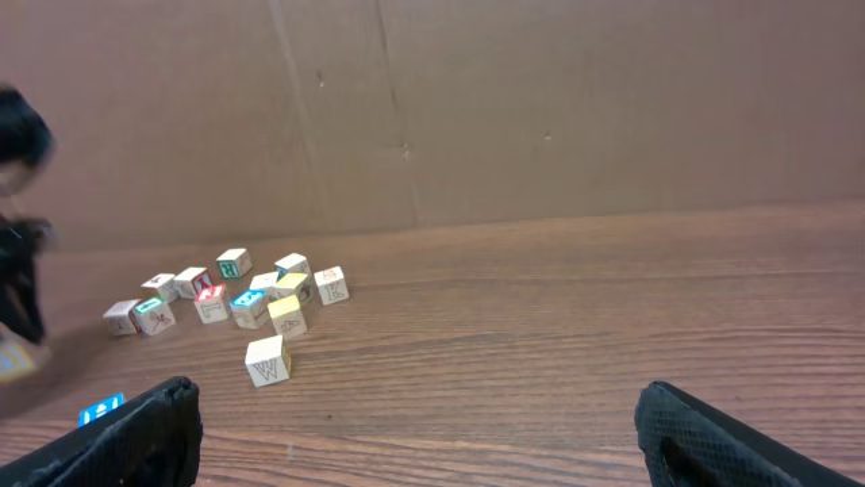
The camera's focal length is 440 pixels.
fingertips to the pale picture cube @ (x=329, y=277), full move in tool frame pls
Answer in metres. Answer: 0.115 metres to the left, 0.171 metres down and 0.360 metres forward.
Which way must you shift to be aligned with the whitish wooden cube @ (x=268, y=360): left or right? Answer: Left.
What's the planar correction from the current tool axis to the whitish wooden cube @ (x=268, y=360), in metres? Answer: 0.141 metres to the left and 0.180 metres down.
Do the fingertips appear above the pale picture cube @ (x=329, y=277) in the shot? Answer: No.
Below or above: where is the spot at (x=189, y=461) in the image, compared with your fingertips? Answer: Below.
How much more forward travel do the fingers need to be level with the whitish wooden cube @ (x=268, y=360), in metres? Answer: 0.230 metres.
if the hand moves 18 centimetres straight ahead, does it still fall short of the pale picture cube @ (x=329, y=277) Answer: Yes.
